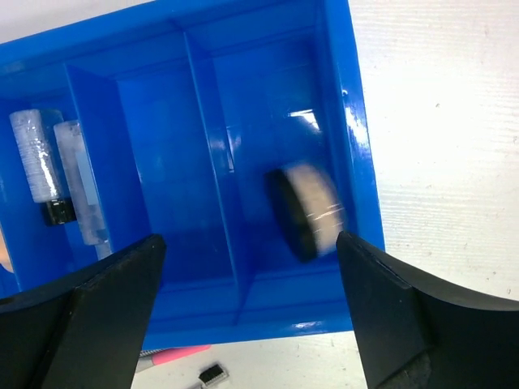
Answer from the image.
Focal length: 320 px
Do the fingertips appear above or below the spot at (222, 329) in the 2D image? above
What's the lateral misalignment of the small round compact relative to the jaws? 0.037 meters right
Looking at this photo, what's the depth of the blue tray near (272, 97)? 0.245 meters
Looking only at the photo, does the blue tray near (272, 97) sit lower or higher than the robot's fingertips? higher
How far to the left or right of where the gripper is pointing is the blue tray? 0.015 meters right
